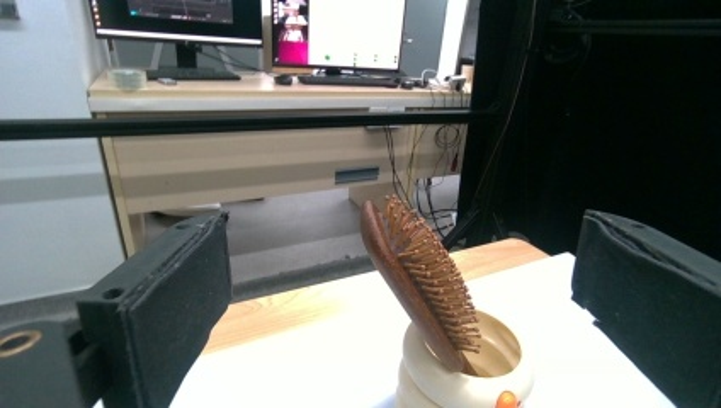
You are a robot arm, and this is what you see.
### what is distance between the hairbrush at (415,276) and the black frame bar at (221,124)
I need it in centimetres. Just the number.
89.4

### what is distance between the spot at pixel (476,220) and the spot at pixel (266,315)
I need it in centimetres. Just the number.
125.4

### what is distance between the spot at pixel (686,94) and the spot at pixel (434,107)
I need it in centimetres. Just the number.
83.0

